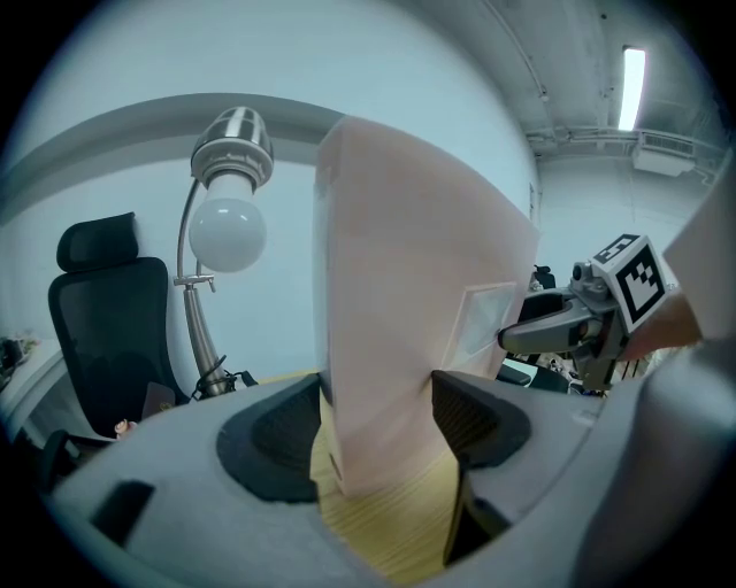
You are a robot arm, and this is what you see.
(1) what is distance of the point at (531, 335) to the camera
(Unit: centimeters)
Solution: Depth: 11.7cm.
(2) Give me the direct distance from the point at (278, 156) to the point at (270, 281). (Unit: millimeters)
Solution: Somewhere around 468mm.
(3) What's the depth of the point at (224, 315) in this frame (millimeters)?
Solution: The camera is 527mm from the point at (224, 315).
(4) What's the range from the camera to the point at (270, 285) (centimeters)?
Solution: The depth is 60.2cm.
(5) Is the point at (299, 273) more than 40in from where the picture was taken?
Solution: No.
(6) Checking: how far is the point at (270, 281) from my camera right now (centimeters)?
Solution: Roughly 59.8cm from the viewpoint.
